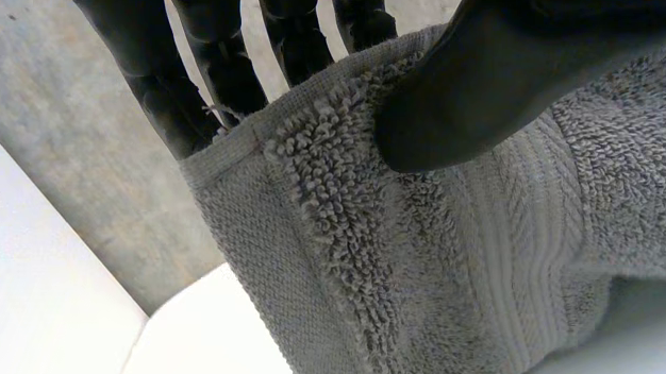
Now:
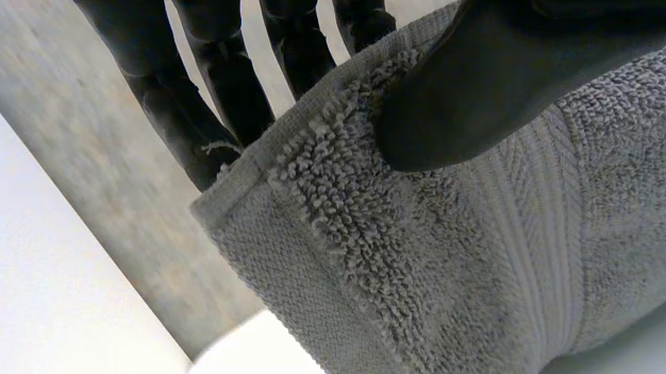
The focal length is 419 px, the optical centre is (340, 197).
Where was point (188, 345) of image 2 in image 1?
[145, 301]
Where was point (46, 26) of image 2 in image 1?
out of view
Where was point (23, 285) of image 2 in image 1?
out of view
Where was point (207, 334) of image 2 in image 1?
[165, 289]
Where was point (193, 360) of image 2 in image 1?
[149, 315]
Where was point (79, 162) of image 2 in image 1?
[14, 105]
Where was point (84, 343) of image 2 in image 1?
[24, 295]
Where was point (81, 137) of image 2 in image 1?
[15, 78]
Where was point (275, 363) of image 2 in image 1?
[230, 313]
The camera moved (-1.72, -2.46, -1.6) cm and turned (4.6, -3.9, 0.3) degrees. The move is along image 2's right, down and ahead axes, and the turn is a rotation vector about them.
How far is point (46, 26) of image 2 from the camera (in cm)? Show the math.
Match in image 1: out of view, so can't triangulate
Estimated depth ≈ 62.2 cm
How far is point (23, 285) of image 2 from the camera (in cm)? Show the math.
Match in image 1: out of view, so can't triangulate
Estimated depth ≈ 45.2 cm
